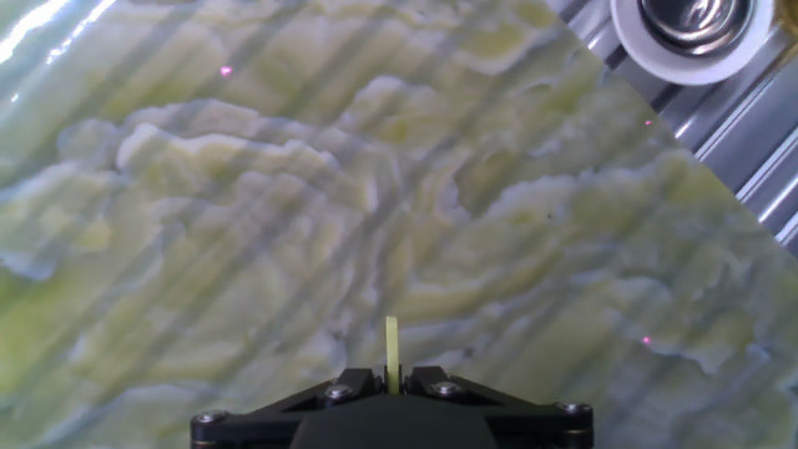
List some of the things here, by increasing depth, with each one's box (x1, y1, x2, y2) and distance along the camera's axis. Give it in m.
1. white round metal dish: [611, 0, 774, 85], 0.326 m
2. ridged metal drainboard: [547, 0, 798, 256], 0.357 m

